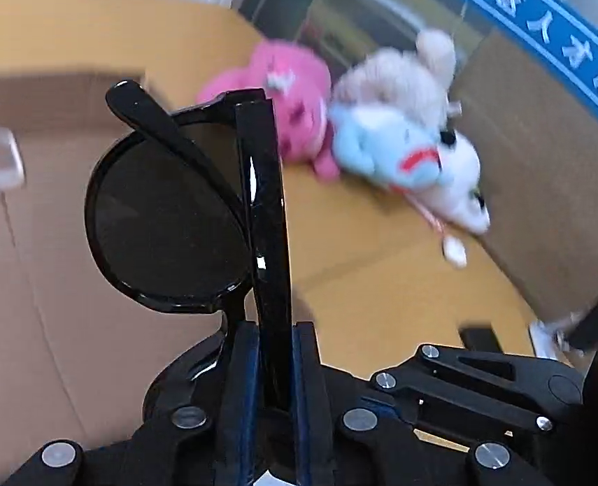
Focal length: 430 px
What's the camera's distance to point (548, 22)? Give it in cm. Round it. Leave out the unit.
60
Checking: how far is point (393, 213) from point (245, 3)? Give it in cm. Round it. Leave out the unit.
75
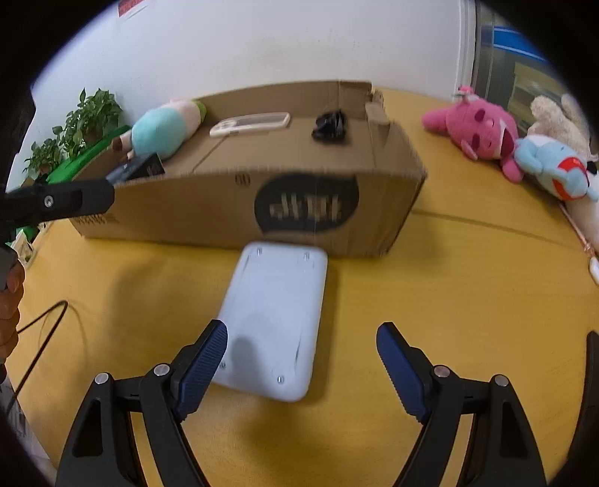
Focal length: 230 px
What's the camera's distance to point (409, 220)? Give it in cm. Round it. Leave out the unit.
23
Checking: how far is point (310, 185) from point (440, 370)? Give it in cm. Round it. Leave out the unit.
11
